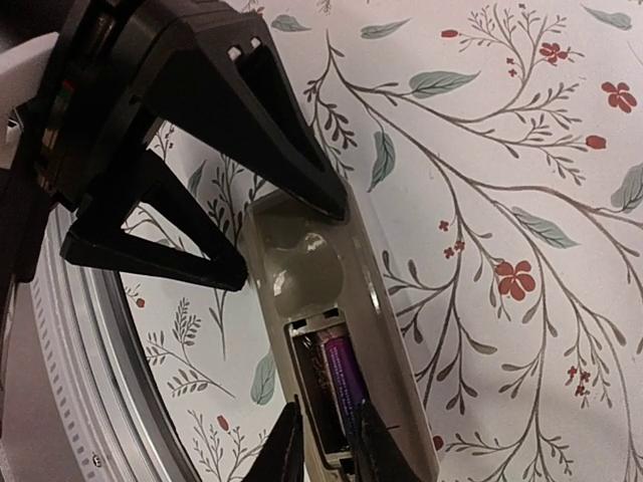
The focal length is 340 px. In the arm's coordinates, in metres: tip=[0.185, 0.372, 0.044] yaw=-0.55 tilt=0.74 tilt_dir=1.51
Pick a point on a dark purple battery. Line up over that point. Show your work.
Dark purple battery: at (347, 379)
Spot straight below the gripper: (327, 413)
Gap right in the image ≈ 0.001 m
Gap up in the image ≈ 0.009 m
Image right, in the arm's axes = (cos(yaw), sin(yaw)) = (cos(-0.55), sin(-0.55)) = (0.853, -0.523)
Image up, in the arm's axes = (-sin(yaw), cos(yaw)) = (0.523, 0.853)
Move = gap right × image right + gap up × image up = 0.001 × (0.853, -0.523) + 0.009 × (0.523, 0.853) = (0.006, 0.007) m
Goal = tip + move = (0.185, 0.372) + (0.006, 0.007) = (0.191, 0.379) m
Distance to move = √(0.006² + 0.007²) = 0.009 m
Lined up before the move (within 0.02 m)? 0.009 < 0.02, so yes
